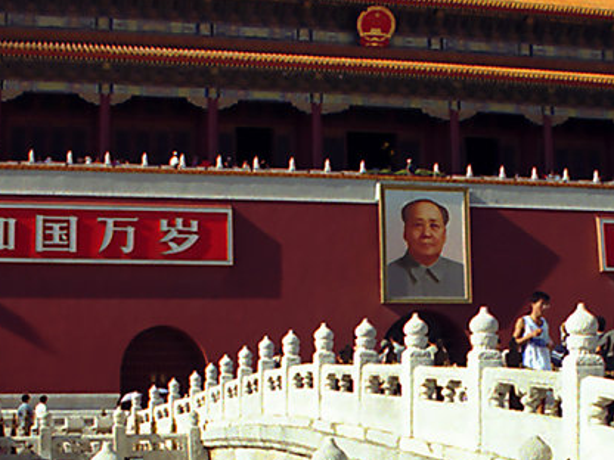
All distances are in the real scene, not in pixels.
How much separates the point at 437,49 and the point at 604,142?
16.4 feet

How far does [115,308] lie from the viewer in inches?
828

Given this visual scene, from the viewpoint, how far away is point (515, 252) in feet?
75.5

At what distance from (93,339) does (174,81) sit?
598 centimetres

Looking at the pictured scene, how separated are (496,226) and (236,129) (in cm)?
666

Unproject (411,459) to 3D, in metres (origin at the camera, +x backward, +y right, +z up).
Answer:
(-9.57, 0.91, -2.01)

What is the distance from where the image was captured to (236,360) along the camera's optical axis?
21.7m

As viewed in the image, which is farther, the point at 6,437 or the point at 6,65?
the point at 6,65

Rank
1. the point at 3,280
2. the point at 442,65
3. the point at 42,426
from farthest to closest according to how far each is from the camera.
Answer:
the point at 442,65
the point at 3,280
the point at 42,426

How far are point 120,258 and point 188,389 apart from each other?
3019 millimetres

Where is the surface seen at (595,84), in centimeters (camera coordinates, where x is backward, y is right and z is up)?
(-2511, 652, 328)

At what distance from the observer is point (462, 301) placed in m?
22.5

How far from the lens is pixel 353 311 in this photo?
2220 centimetres

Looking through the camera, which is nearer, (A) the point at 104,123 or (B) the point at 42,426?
(B) the point at 42,426

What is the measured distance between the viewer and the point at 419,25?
26.5 metres

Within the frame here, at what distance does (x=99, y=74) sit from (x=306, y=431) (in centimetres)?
1280

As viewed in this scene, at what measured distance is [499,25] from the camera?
26.8m

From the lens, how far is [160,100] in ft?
83.0

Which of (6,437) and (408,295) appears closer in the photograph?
(6,437)

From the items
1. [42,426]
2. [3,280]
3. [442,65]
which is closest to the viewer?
[42,426]

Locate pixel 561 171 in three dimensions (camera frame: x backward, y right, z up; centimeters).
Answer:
(-2785, 641, 146)

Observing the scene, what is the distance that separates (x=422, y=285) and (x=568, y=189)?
3881 millimetres

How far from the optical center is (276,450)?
1345cm
